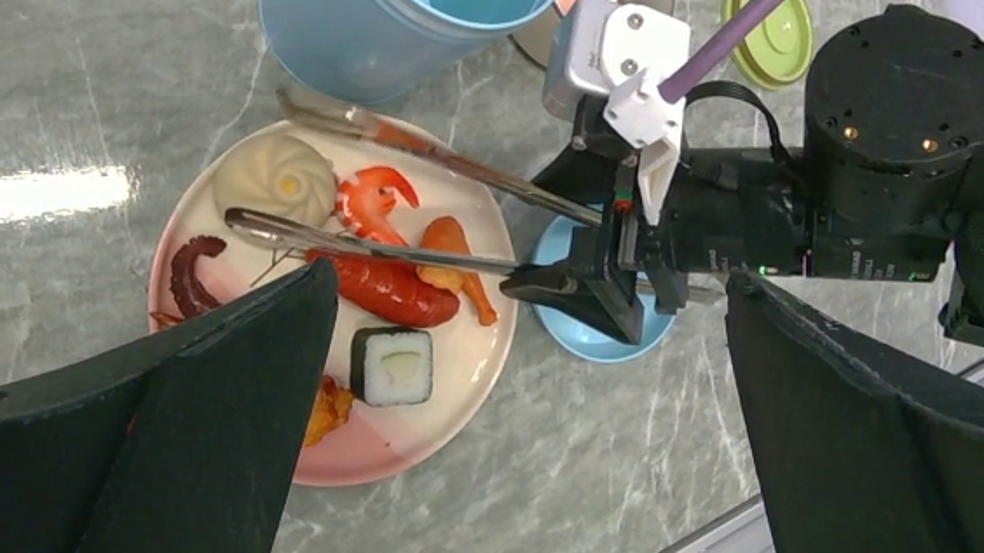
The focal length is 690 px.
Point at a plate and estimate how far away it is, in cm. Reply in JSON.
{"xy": [381, 442], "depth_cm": 39.4}
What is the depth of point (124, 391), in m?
0.08
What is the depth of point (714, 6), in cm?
60.4
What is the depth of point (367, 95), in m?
0.39
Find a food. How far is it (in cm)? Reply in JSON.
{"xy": [389, 358], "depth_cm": 37.7}
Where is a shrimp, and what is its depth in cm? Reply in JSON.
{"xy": [367, 196], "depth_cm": 39.1}
